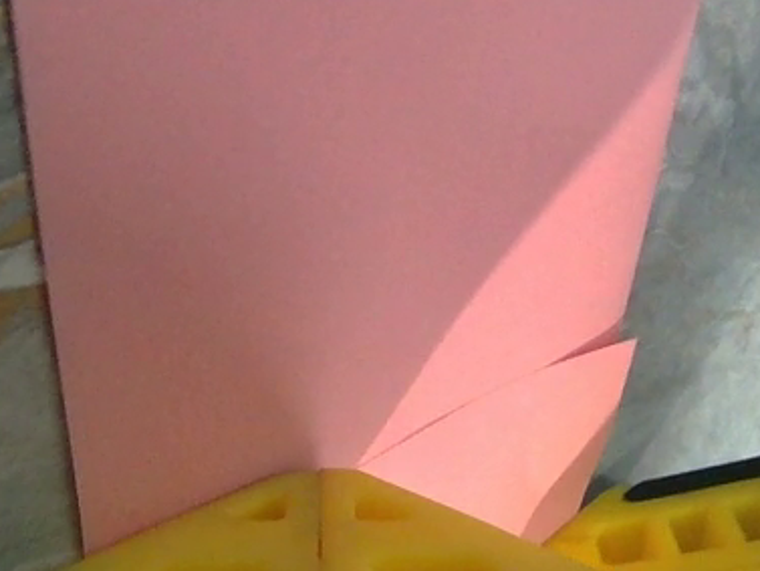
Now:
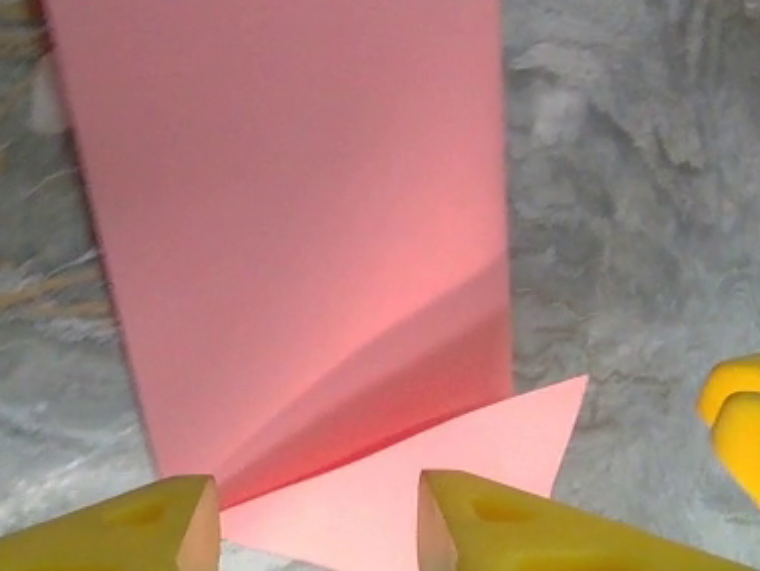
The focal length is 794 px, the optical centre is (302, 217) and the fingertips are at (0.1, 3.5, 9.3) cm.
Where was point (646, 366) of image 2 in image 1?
[737, 297]
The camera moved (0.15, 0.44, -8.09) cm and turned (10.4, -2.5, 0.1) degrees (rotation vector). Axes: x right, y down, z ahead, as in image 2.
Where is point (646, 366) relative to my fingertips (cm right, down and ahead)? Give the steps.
Same point in image 1: (737, 297)
Lens distortion: small
Without the rotation = (737, 297) rotated by (-10.4, 2.5, -0.1) degrees = (801, 450)
Parallax in x = 801 − 646 = 155 px
Pixels from centre = 801 − 302 = 499 px
Depth = (focal length × move right − pixels from centre × move ahead) / parallax = (794 × 0.15 − 499 × (-8.09)) / 155 = (119.1 − (-4036.91)) / 155 = 4156.01 / 155 = 26.8 cm
Right of the camera = (x − centre x) × depth / focal length = (646 − 302) × 26.8 / 794 = 11.6 cm
Down from the camera = (y − centre y) × depth / focal length = (366 − 217) × 26.8 / 794 = 5.0 cm
Offset = (right, down, depth) − fingertips = (11.6, 5.0, 26.8) − (0.1, 3.5, 9.3) = (11.5, 1.5, 17.5) cm
Between the fingers? no
